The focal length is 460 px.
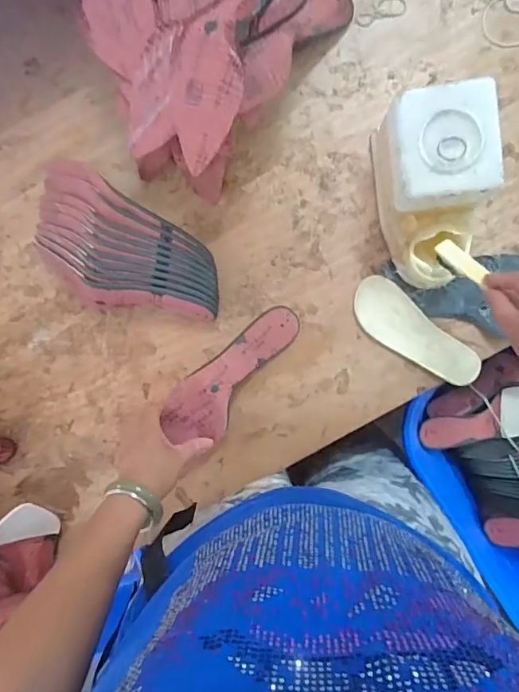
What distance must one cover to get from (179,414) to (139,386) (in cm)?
8.0

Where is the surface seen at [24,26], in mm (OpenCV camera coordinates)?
(-310, -422, 613)

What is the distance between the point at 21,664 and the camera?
344mm

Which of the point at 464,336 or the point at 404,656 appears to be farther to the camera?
the point at 464,336

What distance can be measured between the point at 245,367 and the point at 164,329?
0.12 meters

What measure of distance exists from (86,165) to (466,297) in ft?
1.66

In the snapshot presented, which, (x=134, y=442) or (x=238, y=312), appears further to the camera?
(x=238, y=312)

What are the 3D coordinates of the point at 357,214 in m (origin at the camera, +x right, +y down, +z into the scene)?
(0.127, -0.171, 0.604)

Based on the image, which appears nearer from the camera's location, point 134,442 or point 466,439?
point 134,442

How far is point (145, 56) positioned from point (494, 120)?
0.37 m

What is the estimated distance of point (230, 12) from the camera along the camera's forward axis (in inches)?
18.57

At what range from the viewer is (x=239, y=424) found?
0.63 m

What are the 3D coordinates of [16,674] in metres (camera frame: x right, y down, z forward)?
(-0.177, 0.239, 0.337)

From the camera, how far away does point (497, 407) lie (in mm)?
795

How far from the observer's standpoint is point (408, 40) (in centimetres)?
58.7

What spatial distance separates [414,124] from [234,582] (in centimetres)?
45.5

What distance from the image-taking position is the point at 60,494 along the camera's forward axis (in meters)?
0.66

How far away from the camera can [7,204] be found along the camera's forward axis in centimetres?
64.2

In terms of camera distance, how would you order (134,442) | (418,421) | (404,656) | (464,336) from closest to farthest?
(404,656) < (134,442) < (464,336) < (418,421)

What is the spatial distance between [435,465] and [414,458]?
0.07 metres

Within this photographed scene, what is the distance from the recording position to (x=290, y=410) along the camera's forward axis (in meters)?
0.63

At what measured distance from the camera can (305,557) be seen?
297mm

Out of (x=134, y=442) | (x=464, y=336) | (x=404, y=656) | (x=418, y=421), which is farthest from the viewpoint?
(x=418, y=421)
